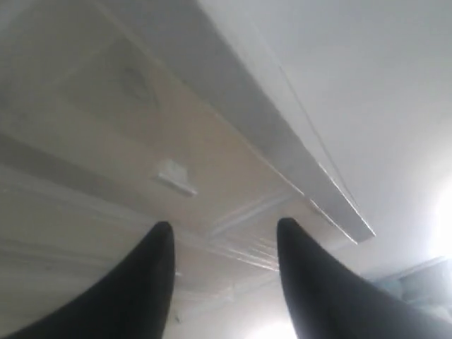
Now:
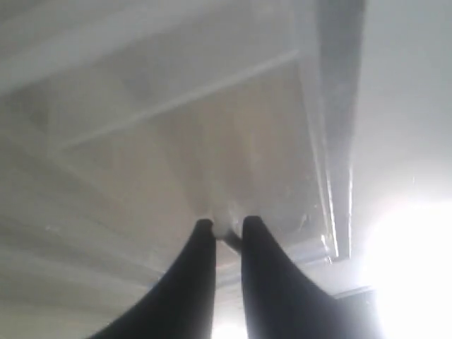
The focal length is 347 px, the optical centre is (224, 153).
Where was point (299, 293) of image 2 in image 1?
on the gripper
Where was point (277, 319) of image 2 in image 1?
on the gripper
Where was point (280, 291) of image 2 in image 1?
on the gripper
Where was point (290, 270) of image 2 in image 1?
on the gripper
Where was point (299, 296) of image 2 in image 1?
on the gripper
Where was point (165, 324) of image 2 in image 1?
on the gripper
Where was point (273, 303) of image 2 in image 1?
on the gripper
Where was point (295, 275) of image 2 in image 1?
on the gripper
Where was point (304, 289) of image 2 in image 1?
on the gripper
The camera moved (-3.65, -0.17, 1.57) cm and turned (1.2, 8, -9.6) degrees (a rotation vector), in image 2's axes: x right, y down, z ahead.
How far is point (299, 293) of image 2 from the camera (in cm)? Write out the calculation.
In image 1: it moves with the camera, so can't triangulate
Depth by eye ≈ 7.2 cm
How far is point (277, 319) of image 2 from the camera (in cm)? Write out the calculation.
In image 1: it moves with the camera, so can't triangulate
Depth by eye ≈ 6.4 cm
